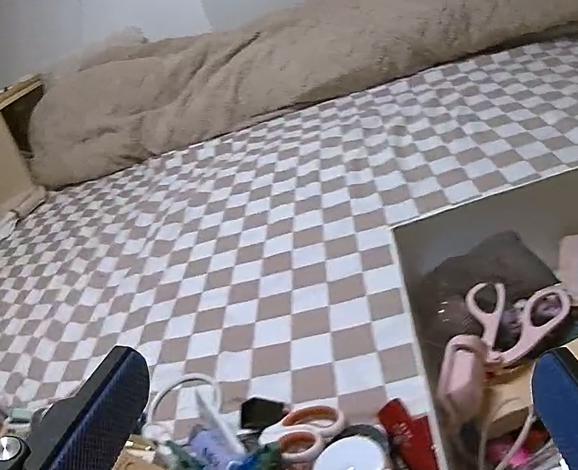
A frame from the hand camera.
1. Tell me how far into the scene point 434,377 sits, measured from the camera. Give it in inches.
About 8.8 inches
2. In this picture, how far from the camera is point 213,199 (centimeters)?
About 75.7 centimeters
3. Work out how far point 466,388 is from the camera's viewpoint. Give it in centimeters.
About 22.2 centimeters
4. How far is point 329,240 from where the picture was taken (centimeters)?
About 54.4 centimeters
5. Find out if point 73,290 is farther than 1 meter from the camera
No
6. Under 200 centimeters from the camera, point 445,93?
Yes
